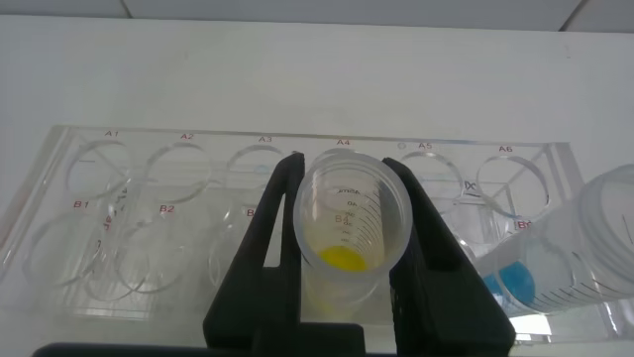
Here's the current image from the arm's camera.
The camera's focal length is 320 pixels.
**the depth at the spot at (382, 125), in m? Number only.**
0.243

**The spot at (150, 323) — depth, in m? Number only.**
0.179

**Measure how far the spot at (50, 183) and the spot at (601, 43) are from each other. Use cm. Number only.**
46.3

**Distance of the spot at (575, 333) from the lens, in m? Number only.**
0.173

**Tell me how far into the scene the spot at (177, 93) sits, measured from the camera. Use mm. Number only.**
265

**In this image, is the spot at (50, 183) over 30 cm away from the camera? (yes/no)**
No

